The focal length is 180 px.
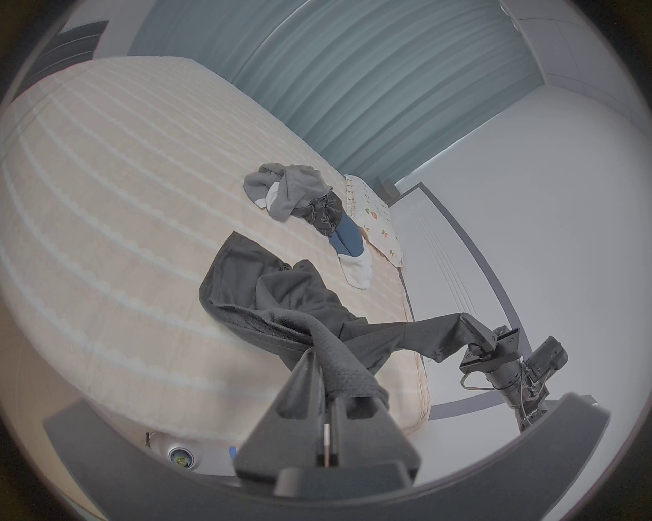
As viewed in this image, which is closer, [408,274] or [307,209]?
[307,209]

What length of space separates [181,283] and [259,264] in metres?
0.14

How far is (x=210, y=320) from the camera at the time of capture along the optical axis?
0.23 m

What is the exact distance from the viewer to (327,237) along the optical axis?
61.5cm

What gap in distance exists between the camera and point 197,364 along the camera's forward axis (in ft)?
0.61

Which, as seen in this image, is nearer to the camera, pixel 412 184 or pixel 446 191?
pixel 446 191

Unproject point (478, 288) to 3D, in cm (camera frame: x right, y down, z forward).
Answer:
(66.4, 12.3, 60.7)

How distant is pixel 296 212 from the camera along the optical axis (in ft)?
1.71

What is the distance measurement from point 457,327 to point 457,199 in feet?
3.60

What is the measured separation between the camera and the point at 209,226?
302 mm

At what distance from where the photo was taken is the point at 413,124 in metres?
1.17

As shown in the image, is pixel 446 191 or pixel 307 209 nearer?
pixel 307 209

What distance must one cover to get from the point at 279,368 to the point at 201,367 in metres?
0.13

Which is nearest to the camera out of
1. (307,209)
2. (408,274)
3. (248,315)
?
(248,315)

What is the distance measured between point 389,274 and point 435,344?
698 millimetres

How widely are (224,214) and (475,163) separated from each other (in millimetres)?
1554

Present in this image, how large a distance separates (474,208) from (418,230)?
0.37 metres

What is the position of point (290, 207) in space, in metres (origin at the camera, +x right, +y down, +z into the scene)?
(-0.090, -0.140, 0.449)

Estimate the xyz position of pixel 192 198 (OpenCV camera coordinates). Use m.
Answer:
(-0.272, -0.126, 0.296)

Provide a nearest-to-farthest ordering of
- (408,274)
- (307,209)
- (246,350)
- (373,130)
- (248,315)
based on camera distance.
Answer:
(248,315)
(246,350)
(307,209)
(408,274)
(373,130)

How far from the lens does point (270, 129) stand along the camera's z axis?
2.501ft

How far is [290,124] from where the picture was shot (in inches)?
48.72

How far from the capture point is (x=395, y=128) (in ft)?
4.01
